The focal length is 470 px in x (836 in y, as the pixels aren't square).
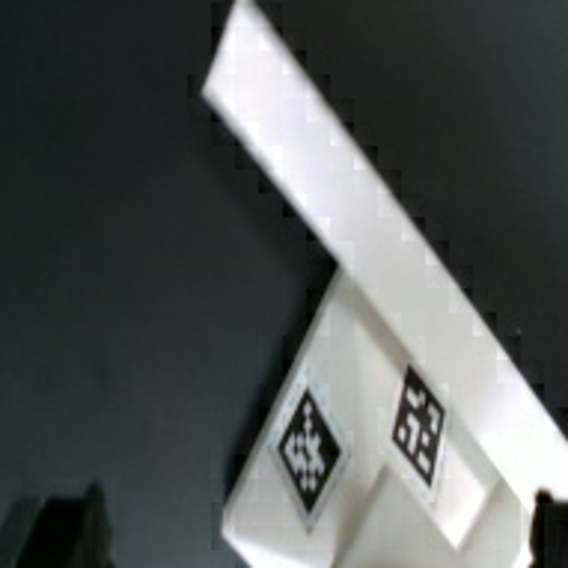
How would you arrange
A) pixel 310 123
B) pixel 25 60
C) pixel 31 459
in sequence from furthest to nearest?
1. pixel 31 459
2. pixel 25 60
3. pixel 310 123

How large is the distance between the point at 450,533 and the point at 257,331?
9.0 cm

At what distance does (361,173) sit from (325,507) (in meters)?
0.07

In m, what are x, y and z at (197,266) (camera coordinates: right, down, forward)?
(-0.035, -0.004, 0.189)

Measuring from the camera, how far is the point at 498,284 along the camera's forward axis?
0.20 meters

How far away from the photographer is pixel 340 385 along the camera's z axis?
180mm

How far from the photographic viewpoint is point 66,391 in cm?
19.6

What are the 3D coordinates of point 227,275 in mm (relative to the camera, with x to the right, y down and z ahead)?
(-23, -2, 190)

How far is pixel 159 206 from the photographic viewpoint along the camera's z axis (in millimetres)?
185

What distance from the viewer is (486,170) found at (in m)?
0.19

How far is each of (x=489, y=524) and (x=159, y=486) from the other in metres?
0.14

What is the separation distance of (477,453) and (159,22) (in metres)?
0.16

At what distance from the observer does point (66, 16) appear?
17.3 centimetres

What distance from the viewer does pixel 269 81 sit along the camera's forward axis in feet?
0.49

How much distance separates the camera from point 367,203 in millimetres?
156

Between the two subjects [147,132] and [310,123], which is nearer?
[310,123]

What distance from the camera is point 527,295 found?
7.74 inches

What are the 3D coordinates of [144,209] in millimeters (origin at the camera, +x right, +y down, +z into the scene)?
(-55, -16, 185)

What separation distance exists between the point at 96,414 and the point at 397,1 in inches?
6.01

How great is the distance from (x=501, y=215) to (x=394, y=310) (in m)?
0.06

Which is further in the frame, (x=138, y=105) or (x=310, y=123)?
(x=138, y=105)

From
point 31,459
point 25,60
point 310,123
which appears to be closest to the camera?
point 310,123
